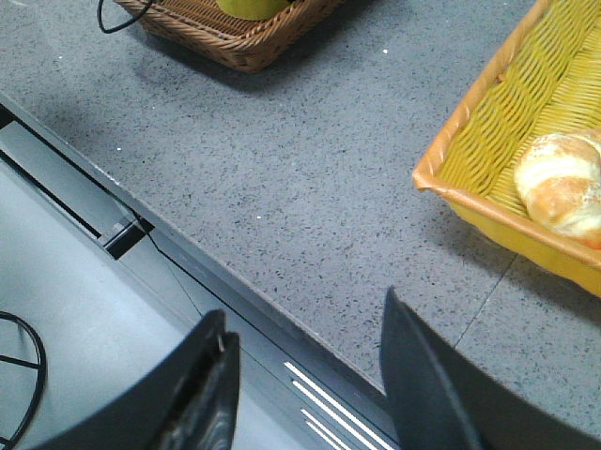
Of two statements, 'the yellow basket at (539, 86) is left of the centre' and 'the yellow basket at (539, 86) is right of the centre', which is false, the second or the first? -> the first
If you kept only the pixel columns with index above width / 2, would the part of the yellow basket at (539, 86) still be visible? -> yes
